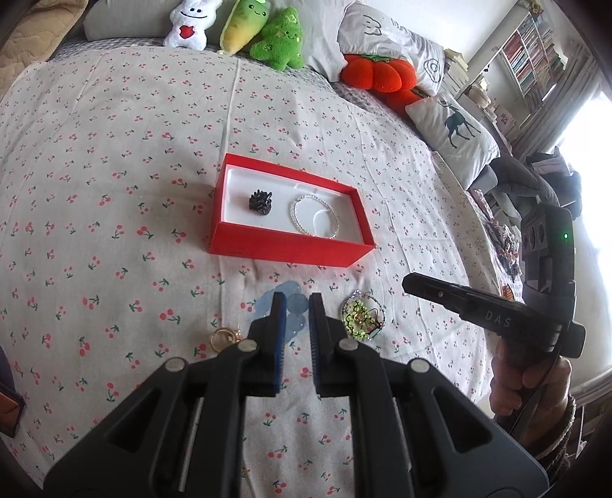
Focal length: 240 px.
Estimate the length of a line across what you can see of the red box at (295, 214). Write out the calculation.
Real size ~ 11.0 cm
Endpoints: (290, 263), (300, 171)
Size in the image = sqrt((300 - 290)**2 + (263 - 171)**2) = 93 px
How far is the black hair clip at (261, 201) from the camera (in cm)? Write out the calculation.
Real size ~ 2.3 cm
Endpoints: (249, 199), (271, 204)
Size in the image = sqrt((271 - 249)**2 + (204 - 199)**2) = 23 px
Distance = focal length * real size / size in the image = 240 * 2.3 / 23 = 24.0 cm
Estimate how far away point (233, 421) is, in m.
0.044
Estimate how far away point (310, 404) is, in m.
0.187
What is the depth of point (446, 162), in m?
0.719
